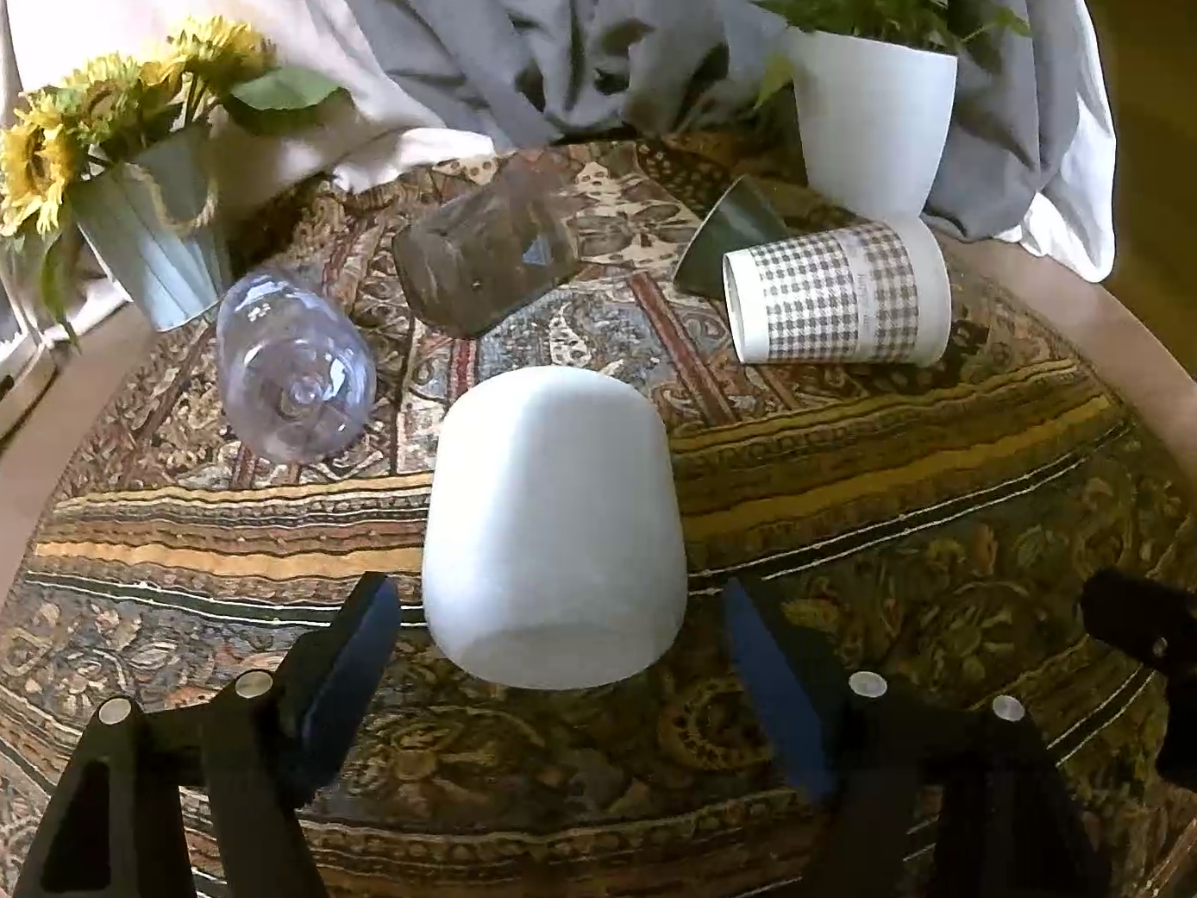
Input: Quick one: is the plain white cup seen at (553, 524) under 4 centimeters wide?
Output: no
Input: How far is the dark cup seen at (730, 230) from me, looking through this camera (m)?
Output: Close to 0.231 meters.
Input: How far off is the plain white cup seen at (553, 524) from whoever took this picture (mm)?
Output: 108 millimeters or so.
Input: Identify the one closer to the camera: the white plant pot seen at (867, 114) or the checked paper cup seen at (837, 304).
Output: The checked paper cup is the nearer one.
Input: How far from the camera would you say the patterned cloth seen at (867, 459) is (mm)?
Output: That's 181 millimeters.
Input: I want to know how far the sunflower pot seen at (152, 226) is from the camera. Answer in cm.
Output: Roughly 30.9 centimeters.
